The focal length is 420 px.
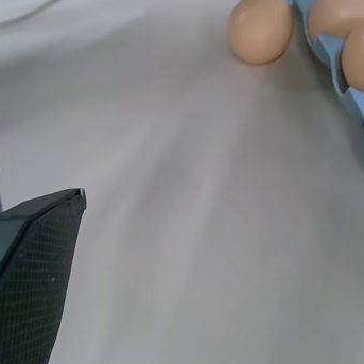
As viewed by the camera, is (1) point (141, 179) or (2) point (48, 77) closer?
(1) point (141, 179)

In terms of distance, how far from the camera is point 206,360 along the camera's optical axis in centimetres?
15.2

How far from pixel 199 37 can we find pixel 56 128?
0.122 meters

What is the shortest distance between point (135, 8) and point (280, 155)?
0.198m

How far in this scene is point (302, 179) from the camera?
0.202m

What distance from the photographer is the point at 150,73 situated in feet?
0.908

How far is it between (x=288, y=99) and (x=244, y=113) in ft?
0.096

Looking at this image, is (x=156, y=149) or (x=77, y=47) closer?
(x=156, y=149)

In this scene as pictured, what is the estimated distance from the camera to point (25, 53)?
31.2 cm

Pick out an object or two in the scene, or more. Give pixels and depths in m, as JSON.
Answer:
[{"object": "loose egg", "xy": [261, 25], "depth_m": 0.242}]

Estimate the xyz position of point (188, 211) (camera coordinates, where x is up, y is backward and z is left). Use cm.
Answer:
(-1.4, -19.8, -0.3)

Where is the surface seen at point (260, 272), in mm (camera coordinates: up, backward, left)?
(-37, -173, -32)

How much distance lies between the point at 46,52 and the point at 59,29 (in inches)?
1.31

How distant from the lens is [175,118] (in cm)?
24.4

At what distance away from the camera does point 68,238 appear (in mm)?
96

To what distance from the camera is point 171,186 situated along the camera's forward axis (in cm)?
20.9

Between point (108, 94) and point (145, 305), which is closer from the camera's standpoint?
point (145, 305)

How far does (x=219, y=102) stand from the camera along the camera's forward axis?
9.78 inches
